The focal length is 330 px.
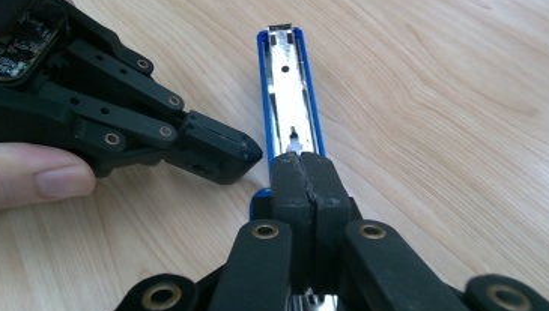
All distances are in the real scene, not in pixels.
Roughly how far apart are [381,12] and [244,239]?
0.734 feet

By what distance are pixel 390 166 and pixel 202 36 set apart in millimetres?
158

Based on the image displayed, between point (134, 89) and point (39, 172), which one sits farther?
point (134, 89)

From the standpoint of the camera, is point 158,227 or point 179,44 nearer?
point 158,227

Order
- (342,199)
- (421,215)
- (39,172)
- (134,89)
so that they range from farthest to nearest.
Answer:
(421,215), (134,89), (39,172), (342,199)

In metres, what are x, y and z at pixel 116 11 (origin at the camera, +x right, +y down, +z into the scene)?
(-0.124, -0.113, 0.257)

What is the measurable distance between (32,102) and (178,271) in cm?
9.2

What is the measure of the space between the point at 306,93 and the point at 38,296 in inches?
6.22

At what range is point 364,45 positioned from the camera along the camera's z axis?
221 mm

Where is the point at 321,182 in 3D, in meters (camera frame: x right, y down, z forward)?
(0.012, 0.007, 0.085)

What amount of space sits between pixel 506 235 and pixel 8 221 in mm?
250

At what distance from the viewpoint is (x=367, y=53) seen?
21.7 centimetres

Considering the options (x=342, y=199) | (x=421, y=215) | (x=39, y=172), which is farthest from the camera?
(x=421, y=215)

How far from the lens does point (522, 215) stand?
15.6 cm

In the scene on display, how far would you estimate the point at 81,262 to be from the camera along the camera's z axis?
0.156 meters

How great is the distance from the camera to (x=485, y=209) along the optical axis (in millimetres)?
159

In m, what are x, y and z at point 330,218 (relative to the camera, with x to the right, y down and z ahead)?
(0.013, 0.015, 0.077)

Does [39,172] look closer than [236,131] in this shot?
Yes

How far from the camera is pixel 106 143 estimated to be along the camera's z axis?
11.4 centimetres

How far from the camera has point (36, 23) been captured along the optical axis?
11.6 centimetres

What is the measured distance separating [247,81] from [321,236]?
0.151 meters

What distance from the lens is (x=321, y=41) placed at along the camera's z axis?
22.6 centimetres

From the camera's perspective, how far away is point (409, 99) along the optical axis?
0.642 feet
